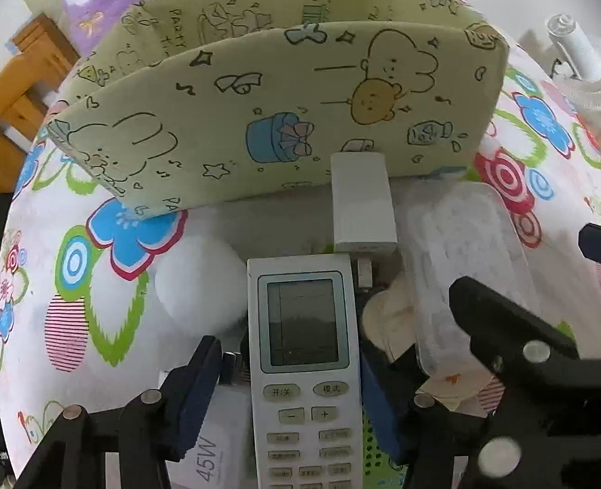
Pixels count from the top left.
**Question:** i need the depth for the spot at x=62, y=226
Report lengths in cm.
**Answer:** 17.1 centimetres

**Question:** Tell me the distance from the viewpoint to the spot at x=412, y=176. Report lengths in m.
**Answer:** 0.159 metres

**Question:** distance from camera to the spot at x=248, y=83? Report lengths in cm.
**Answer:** 8.3 centimetres

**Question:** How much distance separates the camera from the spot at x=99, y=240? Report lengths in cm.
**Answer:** 16.1 centimetres

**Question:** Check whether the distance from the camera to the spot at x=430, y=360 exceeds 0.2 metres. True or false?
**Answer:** false

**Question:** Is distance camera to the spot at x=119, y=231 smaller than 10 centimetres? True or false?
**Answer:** false

